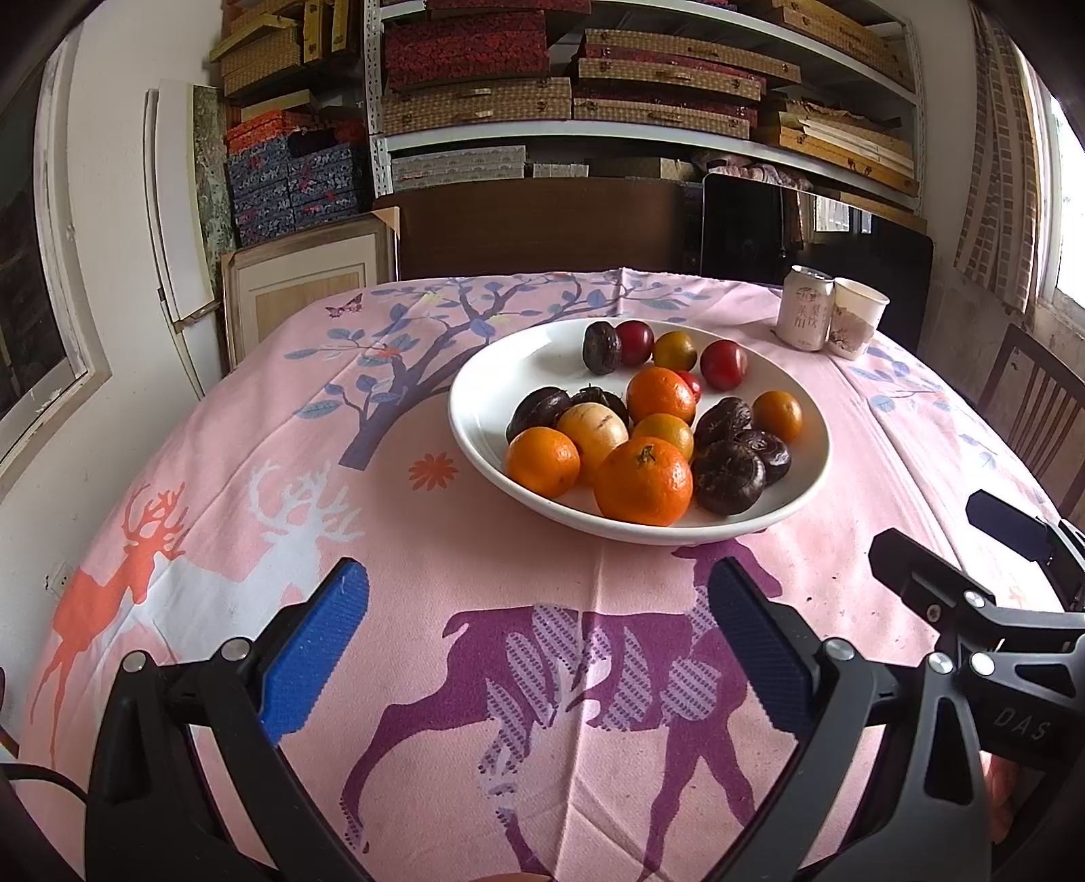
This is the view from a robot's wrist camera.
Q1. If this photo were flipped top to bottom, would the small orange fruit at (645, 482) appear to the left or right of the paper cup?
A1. left

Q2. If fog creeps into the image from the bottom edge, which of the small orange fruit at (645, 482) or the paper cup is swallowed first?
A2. the small orange fruit

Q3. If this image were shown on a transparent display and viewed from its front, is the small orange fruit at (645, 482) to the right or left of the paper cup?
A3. left

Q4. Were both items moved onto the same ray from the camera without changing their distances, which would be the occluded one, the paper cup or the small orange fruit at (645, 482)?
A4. the paper cup

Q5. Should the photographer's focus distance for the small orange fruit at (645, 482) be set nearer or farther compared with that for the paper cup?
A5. nearer

